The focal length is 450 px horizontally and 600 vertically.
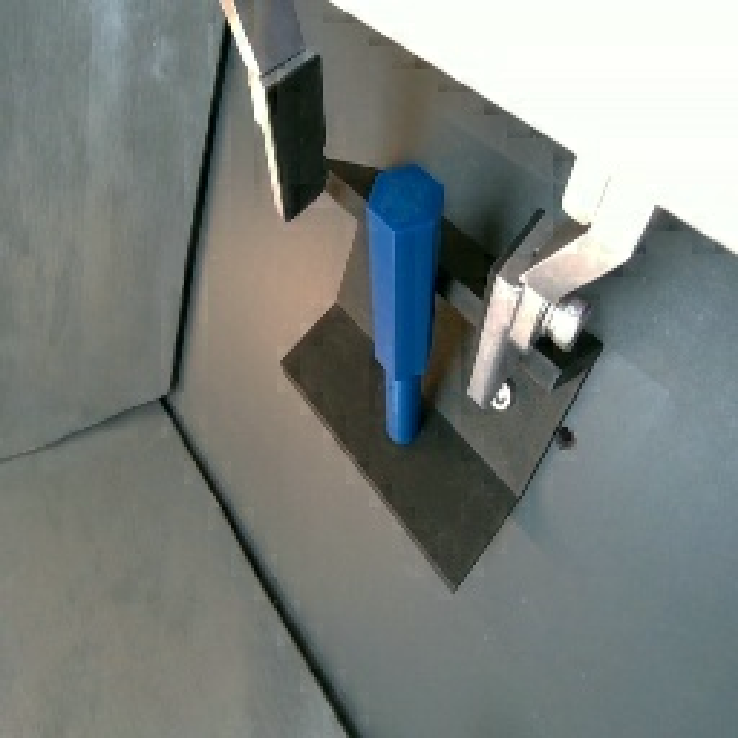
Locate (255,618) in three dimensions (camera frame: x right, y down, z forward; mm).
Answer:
(-75, 134, 319)

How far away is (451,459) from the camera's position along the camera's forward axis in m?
0.200

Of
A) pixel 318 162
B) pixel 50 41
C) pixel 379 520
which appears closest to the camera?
pixel 318 162

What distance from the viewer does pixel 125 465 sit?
1.284 ft

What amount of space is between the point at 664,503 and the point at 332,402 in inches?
5.47

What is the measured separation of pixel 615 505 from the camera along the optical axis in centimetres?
17.1

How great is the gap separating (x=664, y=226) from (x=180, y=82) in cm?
28.7

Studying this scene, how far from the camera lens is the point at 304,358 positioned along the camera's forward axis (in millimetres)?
234

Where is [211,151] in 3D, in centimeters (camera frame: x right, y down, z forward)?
(-10.7, -11.7, 32.0)

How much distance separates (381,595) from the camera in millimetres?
257

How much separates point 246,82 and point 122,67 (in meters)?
0.085

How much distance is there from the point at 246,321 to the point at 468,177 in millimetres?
179

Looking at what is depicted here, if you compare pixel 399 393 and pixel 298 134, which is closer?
pixel 298 134

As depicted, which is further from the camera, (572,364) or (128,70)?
(128,70)

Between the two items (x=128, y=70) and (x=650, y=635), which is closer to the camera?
(x=650, y=635)

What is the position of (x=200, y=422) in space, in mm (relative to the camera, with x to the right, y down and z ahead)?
(-134, 34, 375)

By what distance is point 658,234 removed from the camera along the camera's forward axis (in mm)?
152

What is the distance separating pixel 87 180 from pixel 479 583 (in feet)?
1.080

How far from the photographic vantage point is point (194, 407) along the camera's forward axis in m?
0.378

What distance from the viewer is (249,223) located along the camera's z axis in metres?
0.301

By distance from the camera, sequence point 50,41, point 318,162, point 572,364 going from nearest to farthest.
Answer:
point 572,364, point 318,162, point 50,41

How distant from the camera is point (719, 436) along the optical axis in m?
0.147

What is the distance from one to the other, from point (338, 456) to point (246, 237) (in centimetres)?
12.9
